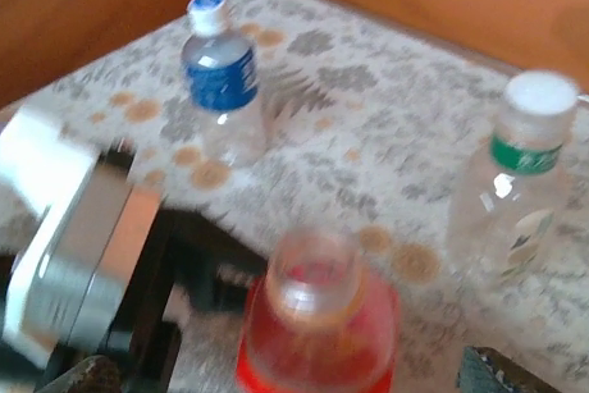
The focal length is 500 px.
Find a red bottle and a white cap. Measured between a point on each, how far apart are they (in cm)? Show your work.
Red bottle: at (319, 341), depth ≈ 16.4 cm
White cap: at (208, 10), depth ≈ 38.8 cm
Offset in the image plane ≈ 21.0 cm
Depth offset = 38.8 - 16.4 = 22.4 cm
Straight-line distance = √(offset in the image plane² + depth offset²) = √(21.0² + 22.4²) = 30.7 cm
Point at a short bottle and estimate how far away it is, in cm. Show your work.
Pixel: (510, 200)
Edge pixels: (469, 161), (567, 199)
Apparent span = √((567 - 469)² + (199 - 161)²) = 105 px
Actual span ≈ 6.3 cm
Distance = focal length × actual span / apparent span = 500 × 6.3 / 105 = 30.0 cm
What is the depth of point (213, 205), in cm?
46.6
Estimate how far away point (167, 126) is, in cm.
55.5
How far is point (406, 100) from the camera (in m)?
0.536
